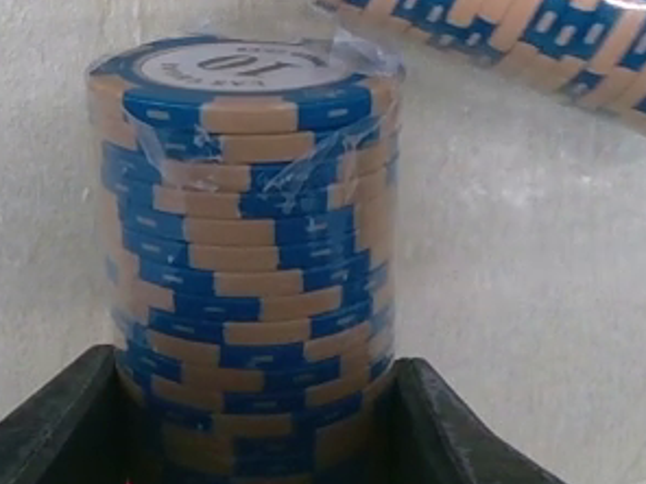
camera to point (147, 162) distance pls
10.7 cm
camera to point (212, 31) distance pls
16.0 cm
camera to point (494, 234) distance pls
17.7 cm
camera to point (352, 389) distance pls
12.1 cm
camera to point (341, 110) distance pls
10.4 cm
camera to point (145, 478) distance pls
12.9 cm
